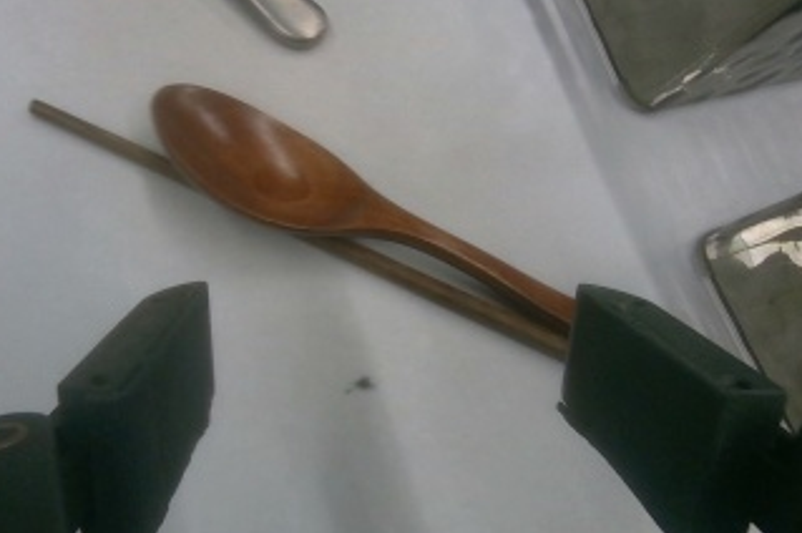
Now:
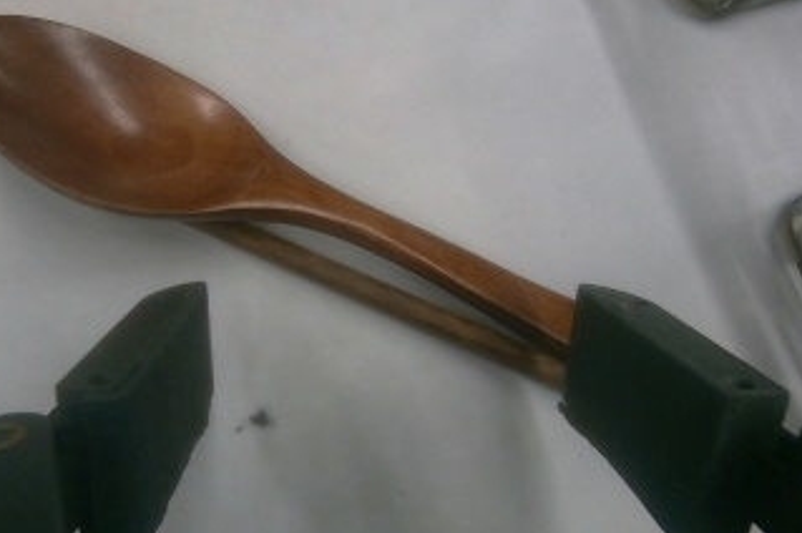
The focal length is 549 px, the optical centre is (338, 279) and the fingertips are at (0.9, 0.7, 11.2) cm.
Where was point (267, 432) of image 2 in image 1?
[368, 394]
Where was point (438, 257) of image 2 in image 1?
[490, 266]
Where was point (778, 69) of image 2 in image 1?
[689, 148]
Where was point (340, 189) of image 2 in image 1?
[421, 218]
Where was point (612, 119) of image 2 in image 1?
[587, 176]
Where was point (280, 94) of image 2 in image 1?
[364, 149]
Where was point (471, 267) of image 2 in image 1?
[510, 274]
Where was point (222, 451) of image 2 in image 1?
[335, 408]
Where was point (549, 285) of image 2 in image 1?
[557, 288]
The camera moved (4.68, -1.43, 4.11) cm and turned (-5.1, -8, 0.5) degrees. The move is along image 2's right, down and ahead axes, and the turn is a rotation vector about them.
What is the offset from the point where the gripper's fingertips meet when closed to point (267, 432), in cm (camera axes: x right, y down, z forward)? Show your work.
In image 1: (368, 394)
Lens distortion: small
Corrected for the turn = (368, 394) rotated by (5.1, 8, -0.5) degrees = (446, 345)
Shift in x = 446 - 267 = 179 px
Pixels from centre = 446 - 338 = 108 px
Depth = (focal length × move right - pixels from centre × move ahead) / shift = (549 × 4.68 - 108 × 4.11) / 179 = (2569.32 - 443.88) / 179 = 2125.44 / 179 = 11.9 cm
Right of the camera = (x - centre x) × depth / focal length = (267 - 338) × 11.9 / 549 = -1.5 cm
Down from the camera = (y - centre y) × depth / focal length = (432 - 279) × 11.9 / 549 = 3.3 cm
Offset = (right, down, depth) - fingertips = (-1.5, 3.3, 11.9) - (0.9, 0.7, 11.2) = (-2.4, 2.6, 0.7) cm
Would the fingertips close on that exact spot? no
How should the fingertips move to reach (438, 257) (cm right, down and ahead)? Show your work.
In image 1: (490, 266)
Lens distortion: small
Corrected for the turn = (490, 266) rotated by (5.1, 8, -0.5) degrees = (577, 213)
Shift in x = 577 - 438 = 139 px
Pixels from centre = 577 - 338 = 239 px
Depth = (focal length × move right - pixels from centre × move ahead) / shift = (549 × 4.68 - 239 × 4.11) / 139 = (2569.32 - 982.29) / 139 = 1587.03 / 139 = 11.4 cm
Right of the camera = (x - centre x) × depth / focal length = (438 - 338) × 11.4 / 549 = 2.1 cm
Down from the camera = (y - centre y) × depth / focal length = (257 - 279) × 11.4 / 549 = -0.5 cm
Offset = (right, down, depth) - fingertips = (2.1, -0.5, 11.4) - (0.9, 0.7, 11.2) = (1.2, -1.2, 0.2) cm
Would the fingertips close on that exact spot? maybe
